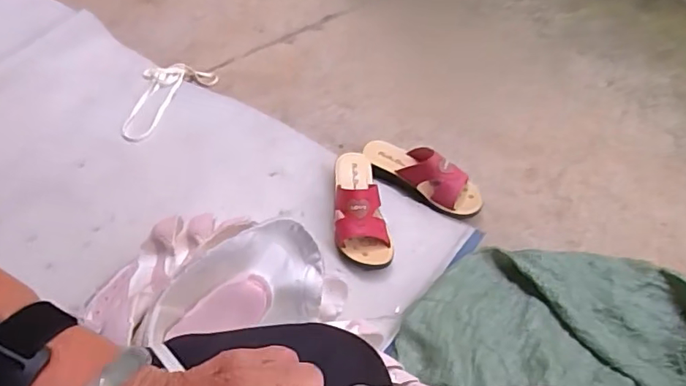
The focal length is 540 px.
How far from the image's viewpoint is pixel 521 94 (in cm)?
116.4

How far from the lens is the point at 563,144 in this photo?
41.15 inches

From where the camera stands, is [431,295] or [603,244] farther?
[603,244]

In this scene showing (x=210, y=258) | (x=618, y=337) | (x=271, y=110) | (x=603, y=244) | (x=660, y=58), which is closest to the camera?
(x=210, y=258)

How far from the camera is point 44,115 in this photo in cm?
106.0

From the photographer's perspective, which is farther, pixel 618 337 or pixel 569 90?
pixel 569 90

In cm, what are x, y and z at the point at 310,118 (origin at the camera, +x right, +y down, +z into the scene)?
(-6.5, -15.0, 106.9)

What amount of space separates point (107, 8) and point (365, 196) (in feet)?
2.993

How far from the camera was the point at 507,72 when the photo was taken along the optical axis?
1226 mm

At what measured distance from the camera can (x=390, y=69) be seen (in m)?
1.200

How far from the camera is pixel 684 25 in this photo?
4.470ft

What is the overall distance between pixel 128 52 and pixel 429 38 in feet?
2.314

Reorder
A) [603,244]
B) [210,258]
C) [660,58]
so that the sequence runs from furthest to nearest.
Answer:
[660,58], [603,244], [210,258]

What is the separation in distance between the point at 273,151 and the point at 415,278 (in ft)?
1.163

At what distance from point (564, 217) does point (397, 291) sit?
0.338 meters

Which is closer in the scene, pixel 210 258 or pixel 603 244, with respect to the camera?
pixel 210 258

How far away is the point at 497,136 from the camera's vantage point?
3.485 feet

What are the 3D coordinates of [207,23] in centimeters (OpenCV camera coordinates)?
(-32.4, -40.7, 128.1)

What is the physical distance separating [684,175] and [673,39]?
497mm

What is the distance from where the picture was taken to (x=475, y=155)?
1.024 metres

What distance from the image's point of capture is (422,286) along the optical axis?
0.825m

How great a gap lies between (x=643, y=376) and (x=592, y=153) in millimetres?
441

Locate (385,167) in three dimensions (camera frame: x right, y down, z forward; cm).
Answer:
(7.6, -4.6, 95.7)
